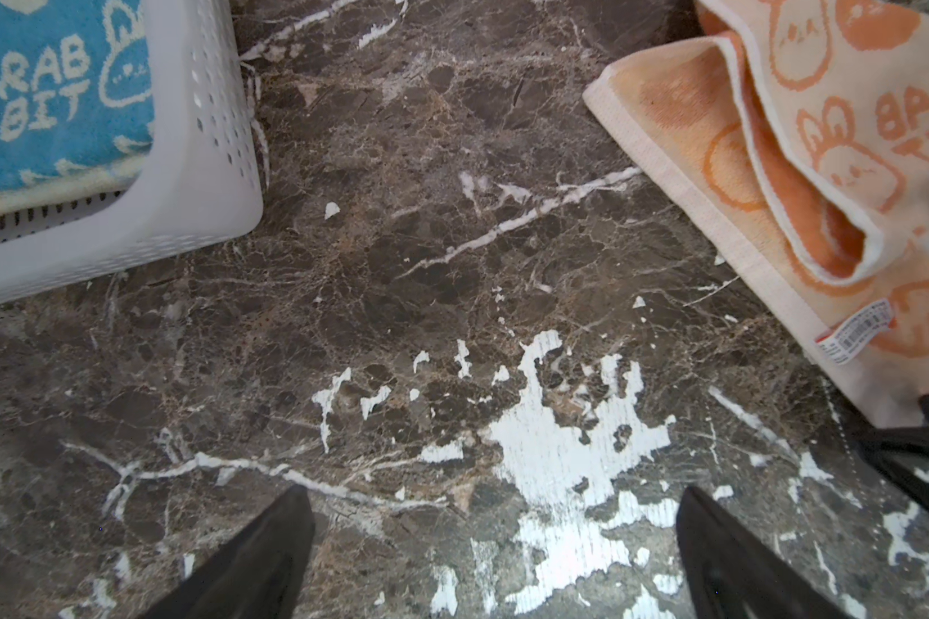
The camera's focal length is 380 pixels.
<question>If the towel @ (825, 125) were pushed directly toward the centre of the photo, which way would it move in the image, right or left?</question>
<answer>left</answer>
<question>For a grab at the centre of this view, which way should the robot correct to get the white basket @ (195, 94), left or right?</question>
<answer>left</answer>
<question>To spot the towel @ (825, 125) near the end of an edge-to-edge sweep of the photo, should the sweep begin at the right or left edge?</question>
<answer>left</answer>
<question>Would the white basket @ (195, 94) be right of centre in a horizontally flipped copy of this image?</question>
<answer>yes</answer>
